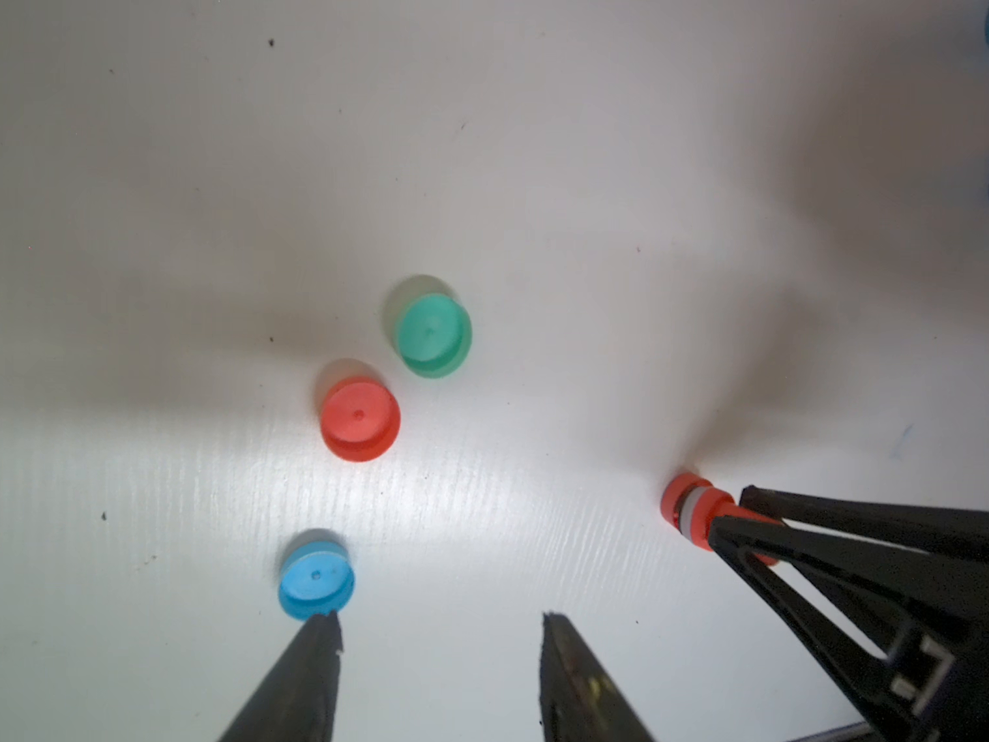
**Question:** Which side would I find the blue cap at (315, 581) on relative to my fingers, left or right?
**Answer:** I'm going with left.

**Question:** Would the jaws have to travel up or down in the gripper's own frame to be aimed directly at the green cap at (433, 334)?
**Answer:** Move the gripper up.

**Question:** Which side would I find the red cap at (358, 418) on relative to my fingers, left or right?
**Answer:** I'm going with left.

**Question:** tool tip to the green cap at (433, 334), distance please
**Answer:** 0.087 meters away.

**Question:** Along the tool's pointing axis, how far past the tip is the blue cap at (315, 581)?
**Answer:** Close to 0.049 meters.

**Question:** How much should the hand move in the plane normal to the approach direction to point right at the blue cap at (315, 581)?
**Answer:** Move the gripper 0.044 meters to the left and 0.041 meters down.

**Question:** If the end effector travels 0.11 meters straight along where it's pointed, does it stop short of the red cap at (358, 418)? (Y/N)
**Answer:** N

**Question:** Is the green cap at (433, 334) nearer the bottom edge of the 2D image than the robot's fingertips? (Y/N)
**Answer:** N.

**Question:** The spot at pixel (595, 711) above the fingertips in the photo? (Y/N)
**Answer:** N.

